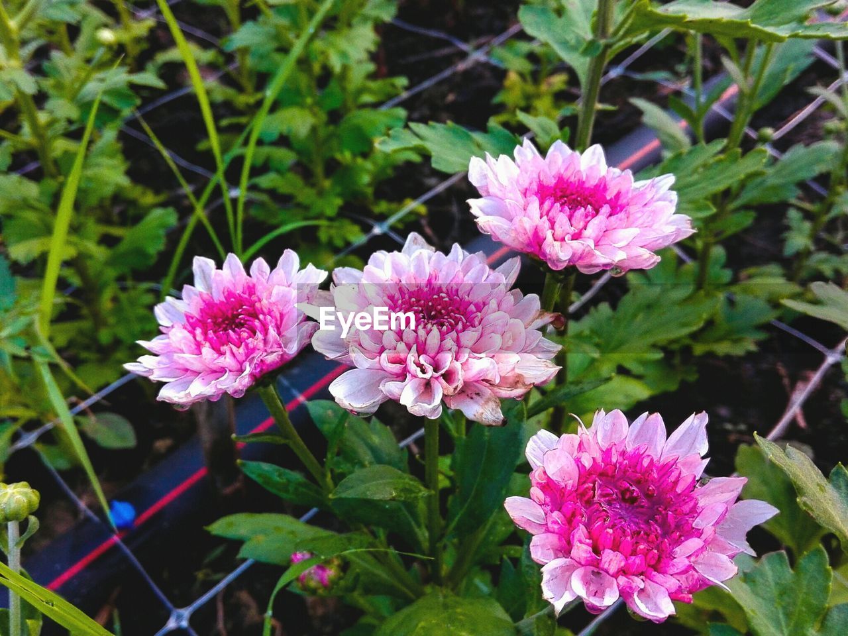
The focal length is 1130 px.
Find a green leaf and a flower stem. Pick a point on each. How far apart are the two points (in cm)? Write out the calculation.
Green leaf: at (62, 226), depth: about 34.6 cm
Flower stem: at (434, 495), depth: about 31.6 cm
Gap in the image plane: about 13.7 cm
Depth gap = 34.6 - 31.6 = 3.0 cm
Distance = sqrt(gap in the image plane^2 + depth gap^2) = sqrt(13.7^2 + 3.0^2) = 14.0 cm
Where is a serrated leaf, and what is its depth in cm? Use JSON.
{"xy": [450, 142], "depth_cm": 36.3}
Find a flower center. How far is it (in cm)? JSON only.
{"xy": [633, 508], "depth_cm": 26.6}
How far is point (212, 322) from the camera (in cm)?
29.4
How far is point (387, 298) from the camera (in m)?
0.28
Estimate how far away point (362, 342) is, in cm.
27.0
